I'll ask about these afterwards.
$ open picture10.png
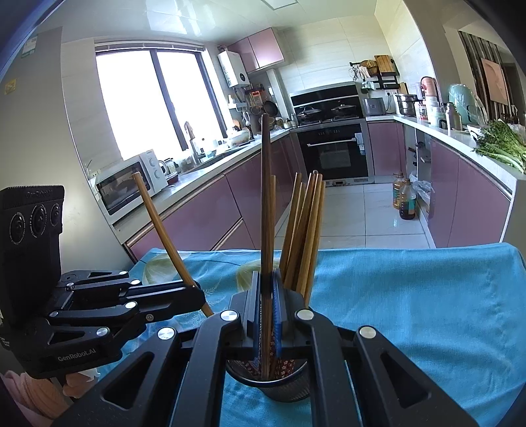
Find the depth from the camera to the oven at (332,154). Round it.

Estimated at 2.1 m.

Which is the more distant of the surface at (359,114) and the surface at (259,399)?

The surface at (359,114) is more distant.

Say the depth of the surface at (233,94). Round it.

Roughly 2.0 m.

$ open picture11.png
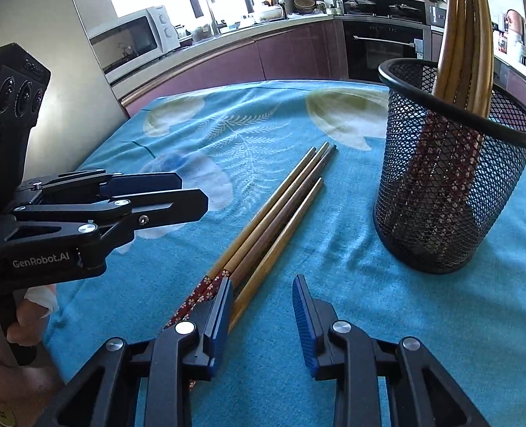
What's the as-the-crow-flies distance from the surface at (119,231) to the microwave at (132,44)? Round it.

Roughly 0.9 m.

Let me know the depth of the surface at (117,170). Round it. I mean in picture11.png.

Around 0.3 m.

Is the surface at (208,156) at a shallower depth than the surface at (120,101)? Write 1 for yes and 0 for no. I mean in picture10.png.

0

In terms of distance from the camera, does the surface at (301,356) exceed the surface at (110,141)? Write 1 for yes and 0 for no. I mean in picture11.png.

0

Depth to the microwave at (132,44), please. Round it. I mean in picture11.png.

About 0.6 m.

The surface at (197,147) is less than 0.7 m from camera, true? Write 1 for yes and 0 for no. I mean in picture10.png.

0

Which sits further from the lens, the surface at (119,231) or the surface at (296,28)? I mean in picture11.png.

The surface at (296,28) is farther.

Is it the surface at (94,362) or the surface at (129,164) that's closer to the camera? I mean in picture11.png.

the surface at (94,362)

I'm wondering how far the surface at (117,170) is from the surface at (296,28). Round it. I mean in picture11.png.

Approximately 1.5 m.

